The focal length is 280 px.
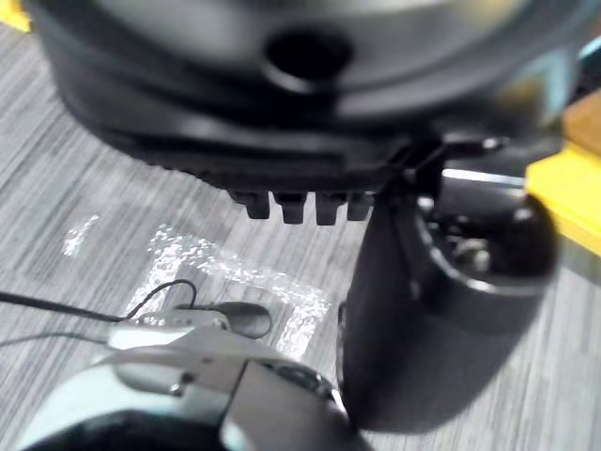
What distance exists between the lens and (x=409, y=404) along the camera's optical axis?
6.1cm

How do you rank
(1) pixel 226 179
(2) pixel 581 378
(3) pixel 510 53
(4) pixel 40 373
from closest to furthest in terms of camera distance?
1. (3) pixel 510 53
2. (1) pixel 226 179
3. (4) pixel 40 373
4. (2) pixel 581 378

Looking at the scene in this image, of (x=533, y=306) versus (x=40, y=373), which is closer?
(x=533, y=306)

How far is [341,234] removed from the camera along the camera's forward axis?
67.4 centimetres

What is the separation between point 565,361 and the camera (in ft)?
2.55

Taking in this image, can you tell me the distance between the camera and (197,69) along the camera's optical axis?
0.04 m

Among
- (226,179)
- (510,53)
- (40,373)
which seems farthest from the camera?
(40,373)

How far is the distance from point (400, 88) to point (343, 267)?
0.63 meters

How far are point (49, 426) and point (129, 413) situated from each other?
18mm

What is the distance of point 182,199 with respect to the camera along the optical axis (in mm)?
613

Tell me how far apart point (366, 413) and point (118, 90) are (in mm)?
85

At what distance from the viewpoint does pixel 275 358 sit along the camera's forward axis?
8.2 centimetres

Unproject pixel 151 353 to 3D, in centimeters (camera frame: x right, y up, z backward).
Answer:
(-4.1, -2.9, -7.2)

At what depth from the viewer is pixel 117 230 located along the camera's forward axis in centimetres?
58.0

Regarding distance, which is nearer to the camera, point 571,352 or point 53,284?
point 53,284

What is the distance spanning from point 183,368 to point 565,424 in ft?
3.64

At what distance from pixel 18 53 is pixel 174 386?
924 mm

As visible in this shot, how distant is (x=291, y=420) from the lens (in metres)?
0.06

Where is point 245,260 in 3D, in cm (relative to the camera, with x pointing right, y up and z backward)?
(-14.9, -4.5, -62.2)

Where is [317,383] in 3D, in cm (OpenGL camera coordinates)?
(0.2, -4.4, -8.7)

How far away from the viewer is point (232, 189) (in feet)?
0.23

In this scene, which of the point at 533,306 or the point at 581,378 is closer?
the point at 533,306

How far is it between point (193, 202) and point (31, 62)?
18.49 inches
